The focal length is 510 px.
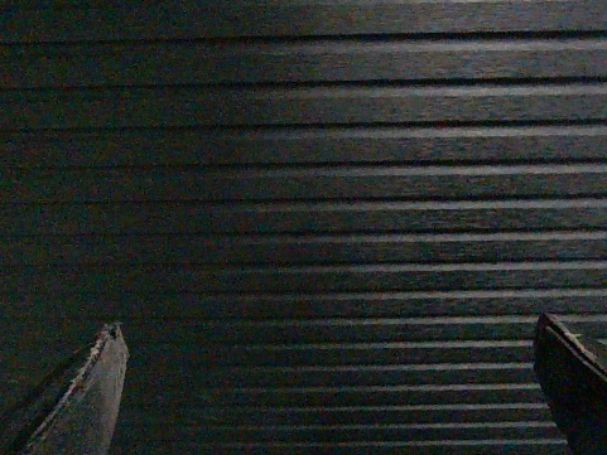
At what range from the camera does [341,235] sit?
12.06 inches

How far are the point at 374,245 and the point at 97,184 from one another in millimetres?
166

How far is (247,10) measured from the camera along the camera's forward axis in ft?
0.782

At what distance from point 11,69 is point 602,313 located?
0.382 m

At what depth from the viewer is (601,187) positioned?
292 mm

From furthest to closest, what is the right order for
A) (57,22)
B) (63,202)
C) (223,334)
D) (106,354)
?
(223,334) → (63,202) → (57,22) → (106,354)

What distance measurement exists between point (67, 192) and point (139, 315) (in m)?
0.095

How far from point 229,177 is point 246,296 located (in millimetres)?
87

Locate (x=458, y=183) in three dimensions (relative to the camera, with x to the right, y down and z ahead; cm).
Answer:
(8.7, -2.5, 28.9)

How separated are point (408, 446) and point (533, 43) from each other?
317mm

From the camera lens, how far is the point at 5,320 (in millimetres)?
330

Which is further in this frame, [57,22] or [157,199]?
[157,199]

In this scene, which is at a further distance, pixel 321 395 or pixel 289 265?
pixel 321 395

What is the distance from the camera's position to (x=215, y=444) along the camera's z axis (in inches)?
16.04

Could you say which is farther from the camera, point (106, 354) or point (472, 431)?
point (472, 431)

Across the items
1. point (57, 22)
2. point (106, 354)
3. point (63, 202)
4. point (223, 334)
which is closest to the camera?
point (106, 354)

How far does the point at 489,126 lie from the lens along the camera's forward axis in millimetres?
275

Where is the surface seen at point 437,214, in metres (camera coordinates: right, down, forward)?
(0.078, -0.008, 0.299)

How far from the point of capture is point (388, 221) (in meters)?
0.302

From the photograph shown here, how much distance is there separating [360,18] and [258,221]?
0.125 metres

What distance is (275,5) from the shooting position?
238 mm

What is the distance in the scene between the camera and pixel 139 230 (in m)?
0.300

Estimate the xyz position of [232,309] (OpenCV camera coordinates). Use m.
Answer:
(-0.047, 0.054, 0.333)
